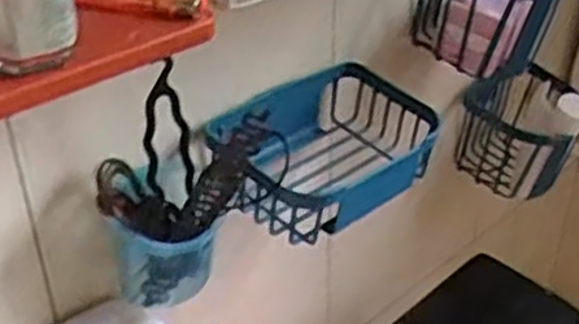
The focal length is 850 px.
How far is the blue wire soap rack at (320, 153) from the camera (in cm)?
70.5
